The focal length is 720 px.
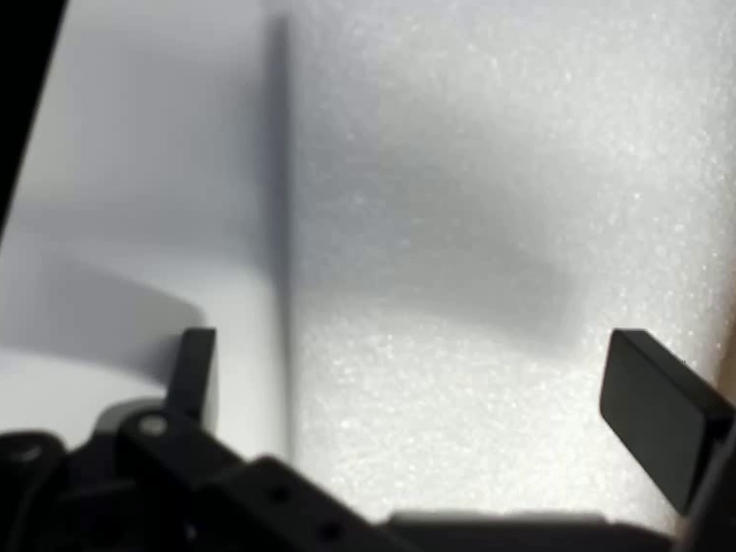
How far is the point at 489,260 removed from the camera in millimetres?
174

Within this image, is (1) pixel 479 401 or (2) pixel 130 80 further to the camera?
(1) pixel 479 401

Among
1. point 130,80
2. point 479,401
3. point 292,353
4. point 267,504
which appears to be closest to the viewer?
point 267,504

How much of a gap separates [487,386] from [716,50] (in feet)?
0.305

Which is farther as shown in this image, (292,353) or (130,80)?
(292,353)

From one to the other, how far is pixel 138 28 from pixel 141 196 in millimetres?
33

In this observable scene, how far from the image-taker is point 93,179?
13.8cm

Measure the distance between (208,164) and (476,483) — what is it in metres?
0.114

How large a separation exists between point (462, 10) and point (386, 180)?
37 millimetres

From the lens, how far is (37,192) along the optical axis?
13.6 centimetres

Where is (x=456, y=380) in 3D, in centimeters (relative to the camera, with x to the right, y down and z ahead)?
(2.2, 2.6, 18.4)

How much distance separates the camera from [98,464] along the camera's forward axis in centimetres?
11.0

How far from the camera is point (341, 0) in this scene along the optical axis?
0.461 feet

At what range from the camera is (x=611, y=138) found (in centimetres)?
17.2

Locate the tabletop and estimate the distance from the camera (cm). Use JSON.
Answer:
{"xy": [171, 9], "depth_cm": 13.3}

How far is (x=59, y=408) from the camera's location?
153 mm

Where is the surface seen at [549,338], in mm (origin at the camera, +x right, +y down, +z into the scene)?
(45, 16, 188)

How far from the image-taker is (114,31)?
13.0 cm
